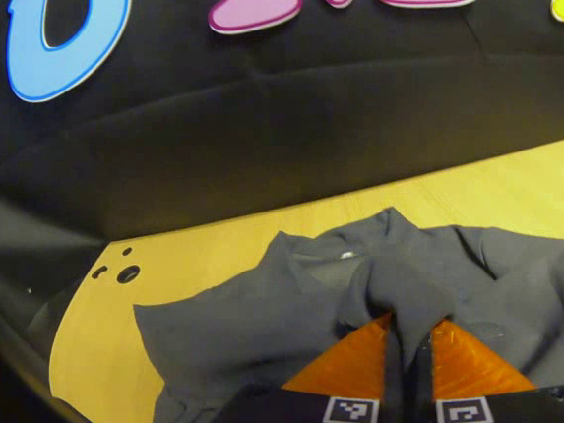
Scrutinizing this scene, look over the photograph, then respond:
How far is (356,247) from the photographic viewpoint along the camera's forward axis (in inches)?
14.43

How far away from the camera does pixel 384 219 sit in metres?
0.389

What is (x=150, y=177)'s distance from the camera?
50.2 cm

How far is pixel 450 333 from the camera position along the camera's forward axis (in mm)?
108

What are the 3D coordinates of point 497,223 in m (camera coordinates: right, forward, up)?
(0.264, 0.326, -0.024)

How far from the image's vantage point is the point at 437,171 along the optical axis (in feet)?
1.560

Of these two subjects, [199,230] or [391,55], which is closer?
[391,55]

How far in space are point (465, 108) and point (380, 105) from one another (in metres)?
0.139

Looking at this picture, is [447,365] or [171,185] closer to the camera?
[447,365]

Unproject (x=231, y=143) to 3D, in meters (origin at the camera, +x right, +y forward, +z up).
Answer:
(-0.079, 0.460, 0.110)

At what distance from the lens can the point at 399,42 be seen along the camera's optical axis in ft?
1.099

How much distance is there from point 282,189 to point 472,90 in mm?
353

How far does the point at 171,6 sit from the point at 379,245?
0.434 metres

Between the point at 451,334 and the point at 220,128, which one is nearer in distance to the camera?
the point at 451,334

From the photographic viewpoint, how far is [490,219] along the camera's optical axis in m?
0.337

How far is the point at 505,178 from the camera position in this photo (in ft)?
1.298

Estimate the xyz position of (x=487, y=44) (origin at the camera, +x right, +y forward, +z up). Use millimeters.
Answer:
(273, 319, 276)

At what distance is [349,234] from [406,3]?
13.67 inches

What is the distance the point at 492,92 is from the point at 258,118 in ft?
1.188

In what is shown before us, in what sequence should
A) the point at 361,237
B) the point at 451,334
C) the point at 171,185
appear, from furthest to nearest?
the point at 171,185
the point at 361,237
the point at 451,334

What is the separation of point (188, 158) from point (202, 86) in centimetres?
13.1

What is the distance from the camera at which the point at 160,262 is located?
509 millimetres

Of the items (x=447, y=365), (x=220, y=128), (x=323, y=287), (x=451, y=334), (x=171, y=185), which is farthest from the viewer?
(x=171, y=185)
